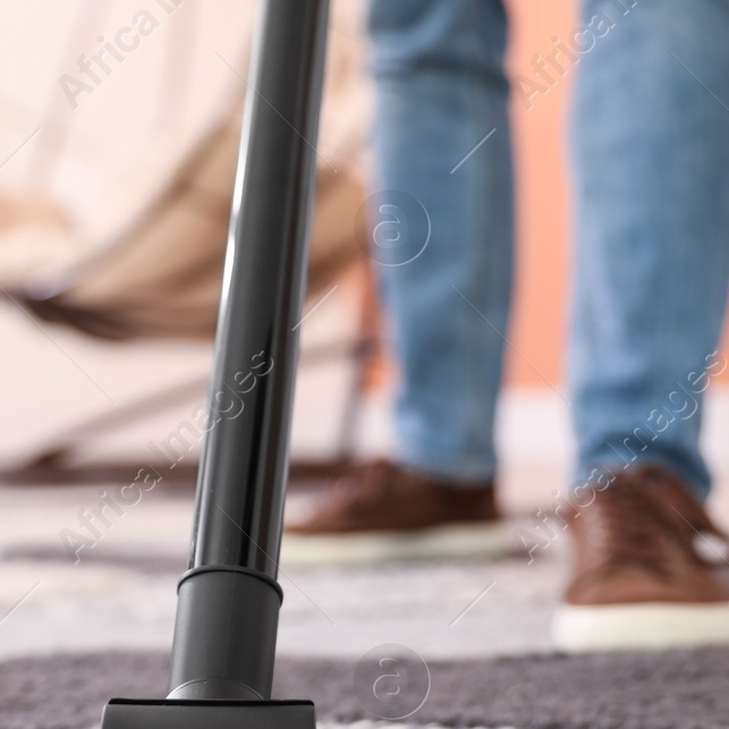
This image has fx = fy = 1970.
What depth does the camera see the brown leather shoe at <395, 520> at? Approximately 2.00 m
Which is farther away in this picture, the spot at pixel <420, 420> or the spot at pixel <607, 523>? The spot at pixel <420, 420>
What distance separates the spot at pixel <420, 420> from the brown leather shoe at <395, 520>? Approximately 0.11 m
